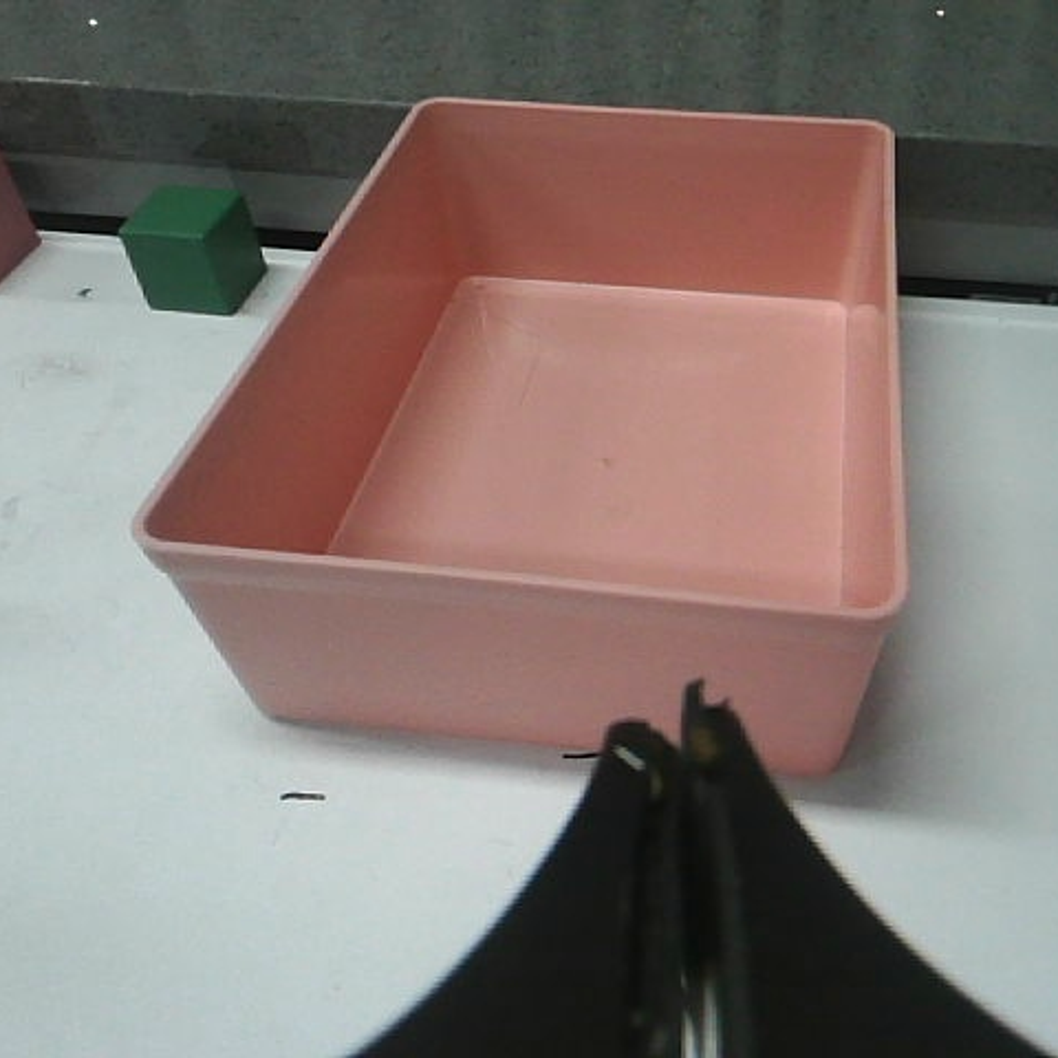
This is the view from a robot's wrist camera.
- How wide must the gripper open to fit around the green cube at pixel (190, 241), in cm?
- 6.4 centimeters
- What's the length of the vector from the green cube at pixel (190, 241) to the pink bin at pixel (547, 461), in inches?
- 9.0 inches
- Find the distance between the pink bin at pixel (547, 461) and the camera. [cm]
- 50.4 centimeters
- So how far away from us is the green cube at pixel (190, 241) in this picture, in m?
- 0.562 meters
